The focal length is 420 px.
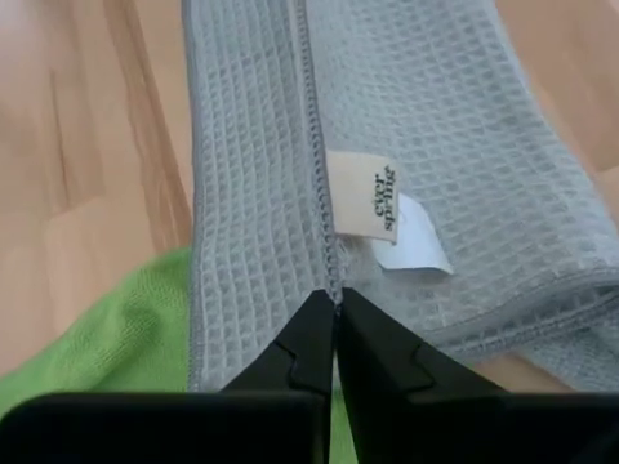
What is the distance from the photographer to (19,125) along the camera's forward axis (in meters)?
0.271

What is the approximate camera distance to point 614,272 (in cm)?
13.8

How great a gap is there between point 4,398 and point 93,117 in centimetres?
16.9

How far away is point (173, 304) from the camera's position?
0.199 meters

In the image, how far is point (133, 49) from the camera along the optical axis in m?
0.269

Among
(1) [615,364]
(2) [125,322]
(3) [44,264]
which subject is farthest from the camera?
(3) [44,264]

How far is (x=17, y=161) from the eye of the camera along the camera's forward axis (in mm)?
263

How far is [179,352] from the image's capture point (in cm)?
19.3

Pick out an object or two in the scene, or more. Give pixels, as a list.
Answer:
- white tag (383, 212)

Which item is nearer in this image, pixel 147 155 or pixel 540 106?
pixel 540 106

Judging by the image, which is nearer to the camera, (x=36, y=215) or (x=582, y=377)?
(x=582, y=377)

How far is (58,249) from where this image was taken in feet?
0.780

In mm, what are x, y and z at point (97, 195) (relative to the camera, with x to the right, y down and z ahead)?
(-127, -22, 243)

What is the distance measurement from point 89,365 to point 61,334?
4.5 centimetres

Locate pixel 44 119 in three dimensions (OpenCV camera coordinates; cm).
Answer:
(-17.7, -7.5, 26.9)

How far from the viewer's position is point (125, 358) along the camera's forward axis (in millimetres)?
193

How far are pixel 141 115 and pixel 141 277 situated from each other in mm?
104
